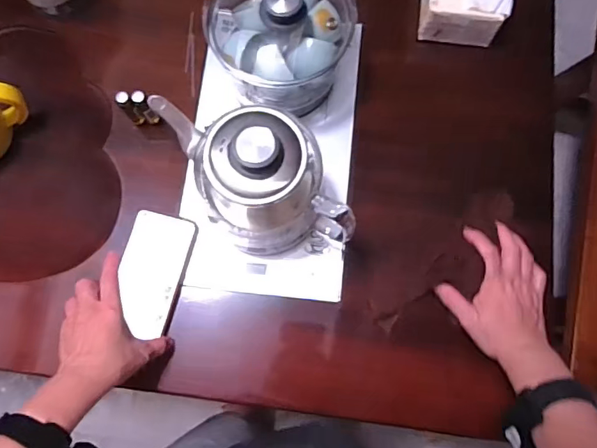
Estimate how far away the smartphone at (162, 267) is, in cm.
54.0
